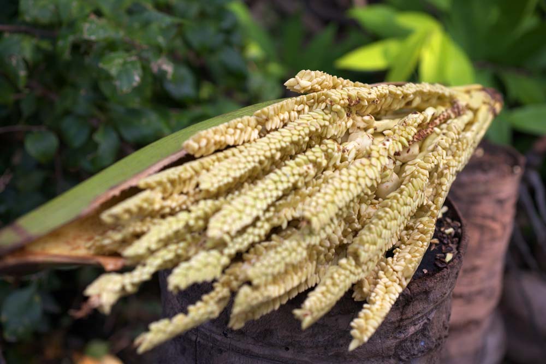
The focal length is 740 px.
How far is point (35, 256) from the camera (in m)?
0.456
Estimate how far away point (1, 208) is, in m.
0.734
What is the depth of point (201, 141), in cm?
47.5
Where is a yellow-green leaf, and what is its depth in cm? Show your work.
Location: (371, 56)
Opposite edges: (336, 66), (401, 46)
Size in the image = √((401 − 336)² + (66 − 46)²) = 68 px
Real size ≈ 9.0 cm
Distance from the camera = focal length × real size / size in the image = 740 × 9.0 / 68 = 97.9 cm
